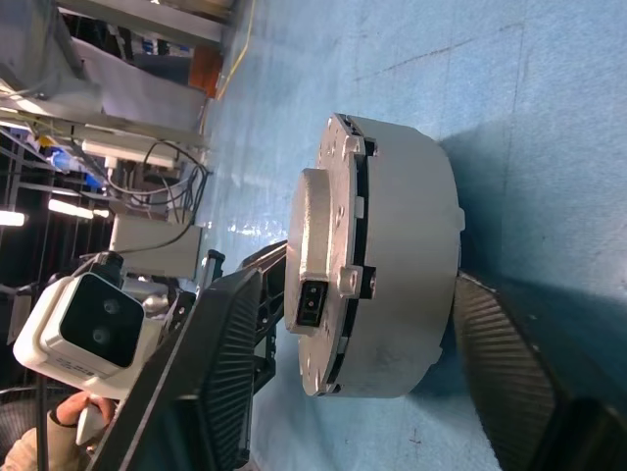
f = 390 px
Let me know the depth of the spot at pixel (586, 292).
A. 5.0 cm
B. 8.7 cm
B
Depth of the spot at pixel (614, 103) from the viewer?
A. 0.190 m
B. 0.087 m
B
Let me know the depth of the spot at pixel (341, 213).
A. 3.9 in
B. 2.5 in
A
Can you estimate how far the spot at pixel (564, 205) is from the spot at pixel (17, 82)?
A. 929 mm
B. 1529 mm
A
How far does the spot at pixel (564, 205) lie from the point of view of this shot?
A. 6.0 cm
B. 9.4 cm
B
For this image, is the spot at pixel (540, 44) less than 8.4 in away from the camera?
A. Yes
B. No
A
